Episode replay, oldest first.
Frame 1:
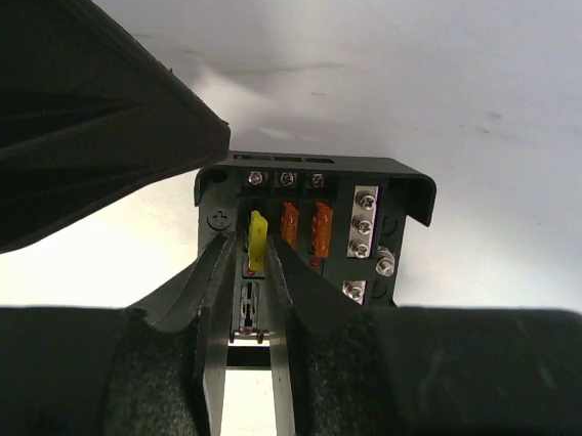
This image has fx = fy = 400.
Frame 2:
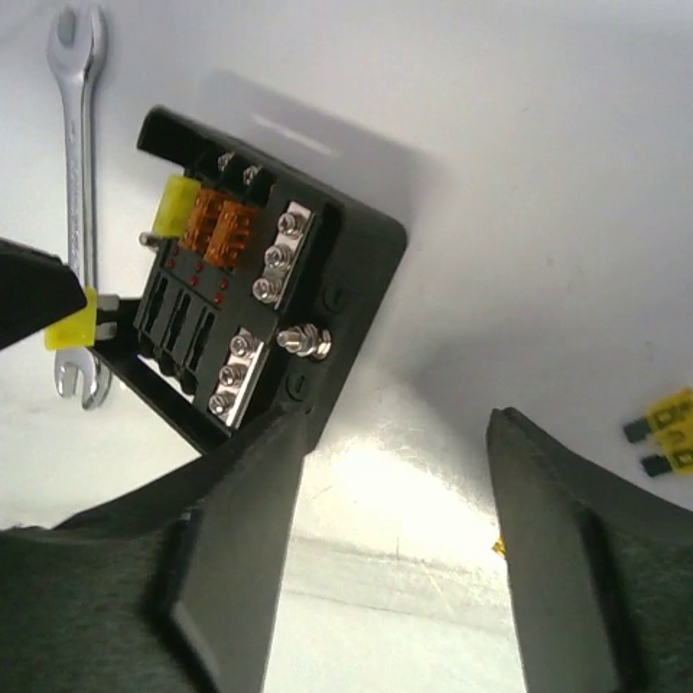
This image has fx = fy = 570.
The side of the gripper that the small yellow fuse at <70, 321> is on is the left.
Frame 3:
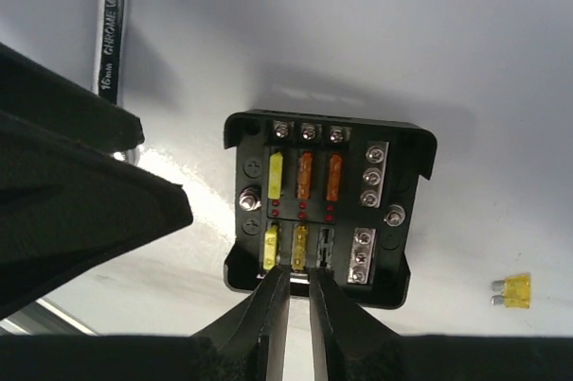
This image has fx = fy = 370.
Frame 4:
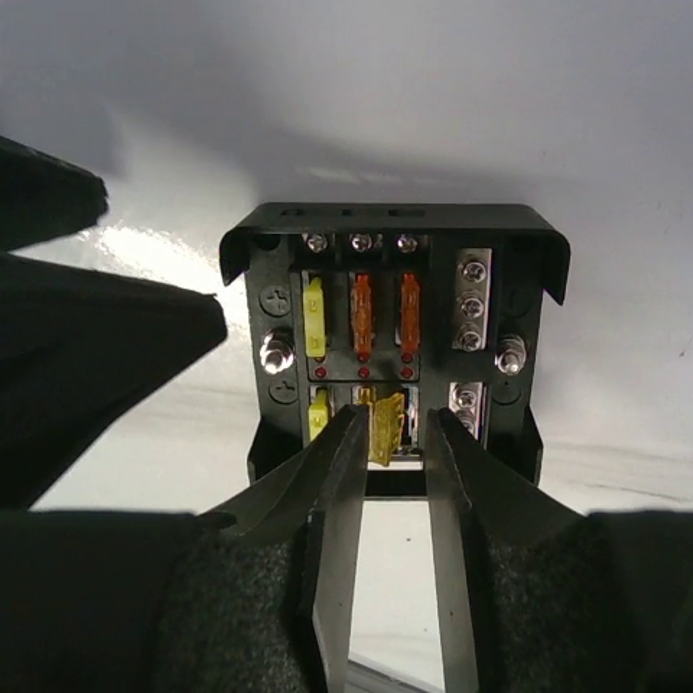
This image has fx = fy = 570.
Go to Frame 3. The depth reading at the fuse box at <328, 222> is 17.3 centimetres.
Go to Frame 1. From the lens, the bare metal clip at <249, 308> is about 16.3 centimetres away.
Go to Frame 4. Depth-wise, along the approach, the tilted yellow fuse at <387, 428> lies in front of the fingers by 0.6 centimetres.
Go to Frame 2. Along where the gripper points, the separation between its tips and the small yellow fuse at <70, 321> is 2.7 centimetres.
